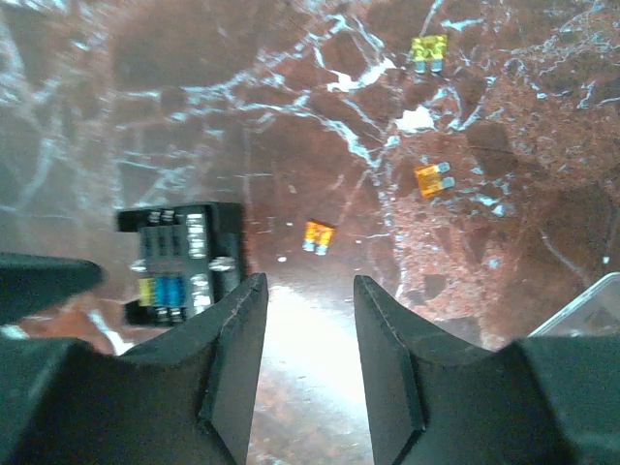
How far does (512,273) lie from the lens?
0.687ft

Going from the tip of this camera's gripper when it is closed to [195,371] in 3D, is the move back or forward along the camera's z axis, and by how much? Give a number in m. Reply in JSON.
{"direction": "back", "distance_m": 0.089}

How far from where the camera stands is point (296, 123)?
0.821ft

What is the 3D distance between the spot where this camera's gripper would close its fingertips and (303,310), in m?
0.112

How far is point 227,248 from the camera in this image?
0.259 m

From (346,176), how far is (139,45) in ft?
0.651

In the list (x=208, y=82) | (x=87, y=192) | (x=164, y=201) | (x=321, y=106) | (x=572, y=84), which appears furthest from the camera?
(x=87, y=192)

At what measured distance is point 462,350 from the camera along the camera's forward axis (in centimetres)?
7.4

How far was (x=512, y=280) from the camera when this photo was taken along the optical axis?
210 mm

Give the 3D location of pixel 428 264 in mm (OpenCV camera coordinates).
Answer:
(69, 17, 225)

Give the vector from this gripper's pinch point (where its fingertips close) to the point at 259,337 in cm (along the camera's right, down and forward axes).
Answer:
(-1.2, 1.5, -2.6)

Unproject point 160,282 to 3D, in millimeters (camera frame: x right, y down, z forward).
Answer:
(-106, 32, 264)

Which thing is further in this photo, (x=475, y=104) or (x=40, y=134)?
(x=40, y=134)

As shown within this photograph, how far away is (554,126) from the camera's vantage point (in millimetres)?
199

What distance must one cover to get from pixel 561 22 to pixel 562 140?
0.061 meters

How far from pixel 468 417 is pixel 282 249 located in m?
0.217

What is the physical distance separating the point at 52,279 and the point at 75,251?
7.95 inches

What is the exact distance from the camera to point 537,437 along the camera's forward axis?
33 millimetres

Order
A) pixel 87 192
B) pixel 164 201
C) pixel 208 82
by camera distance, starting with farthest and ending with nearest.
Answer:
1. pixel 87 192
2. pixel 164 201
3. pixel 208 82

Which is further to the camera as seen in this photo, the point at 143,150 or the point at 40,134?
the point at 40,134

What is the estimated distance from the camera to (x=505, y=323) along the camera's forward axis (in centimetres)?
21.2

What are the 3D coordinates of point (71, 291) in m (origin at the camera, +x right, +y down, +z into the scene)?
(-0.106, 0.024, 0.166)

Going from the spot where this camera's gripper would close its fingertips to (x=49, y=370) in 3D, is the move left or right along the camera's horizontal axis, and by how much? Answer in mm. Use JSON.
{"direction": "left", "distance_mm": 17}

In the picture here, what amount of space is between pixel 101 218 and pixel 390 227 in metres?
0.242

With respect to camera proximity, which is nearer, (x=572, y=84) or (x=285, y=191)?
(x=572, y=84)

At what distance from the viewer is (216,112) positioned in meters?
0.272

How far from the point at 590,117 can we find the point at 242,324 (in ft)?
0.670
